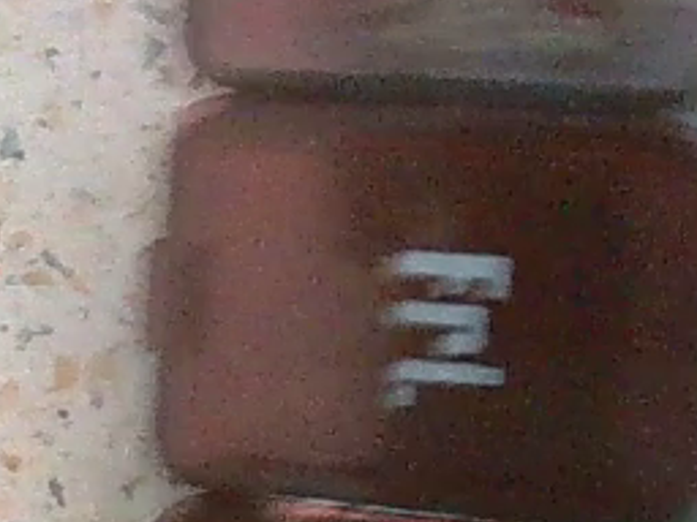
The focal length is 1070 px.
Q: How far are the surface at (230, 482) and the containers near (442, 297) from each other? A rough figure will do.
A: 2cm
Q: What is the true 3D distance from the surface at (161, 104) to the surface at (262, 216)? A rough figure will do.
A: 3cm
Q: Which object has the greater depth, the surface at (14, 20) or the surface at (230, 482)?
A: The surface at (14, 20)
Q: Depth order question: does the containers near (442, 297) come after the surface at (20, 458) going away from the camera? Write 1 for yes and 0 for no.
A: 0
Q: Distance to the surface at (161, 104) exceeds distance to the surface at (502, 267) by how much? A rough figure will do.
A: 3cm
